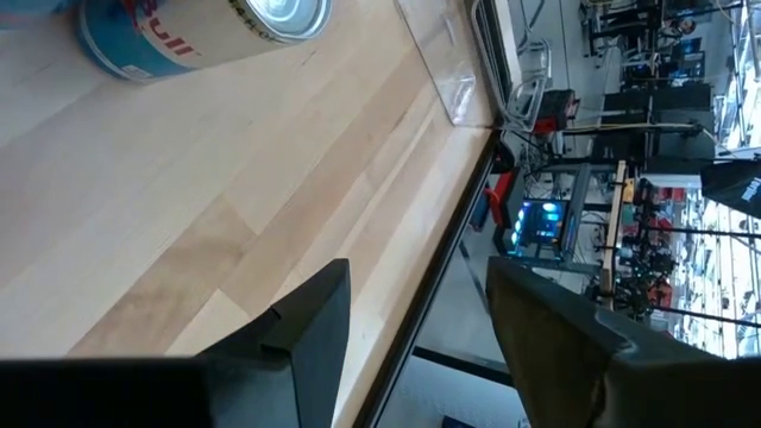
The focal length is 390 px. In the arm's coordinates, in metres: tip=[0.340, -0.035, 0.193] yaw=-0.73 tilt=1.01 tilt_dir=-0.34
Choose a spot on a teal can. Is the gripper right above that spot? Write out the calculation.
Teal can: at (195, 29)
Spot straight below the gripper: (108, 239)
Gap right in the picture ≈ -0.005 m (measured in the arm's xy plane; from this camera angle, the point appears right of the landing spot)
Gap up in the picture ≈ 0.094 m
Picture right, in the arm's axes = (cos(yaw), sin(yaw)) = (cos(-0.73), sin(-0.73)) = (0.745, -0.667)
Picture up, in the arm's axes = (-sin(yaw), cos(yaw)) = (0.667, 0.745)
Move = gap right × picture right + gap up × picture up = -0.005 × (0.745, -0.667) + 0.094 × (0.667, 0.745) = (0.059, 0.073) m
Target = tip + move = (0.340, -0.035) + (0.059, 0.073) = (0.399, 0.038) m
Length of the move = √(0.059² + 0.073²) = 0.094 m
Lined up (within 0.02 m)? 0.094 ≥ 0.02, so no
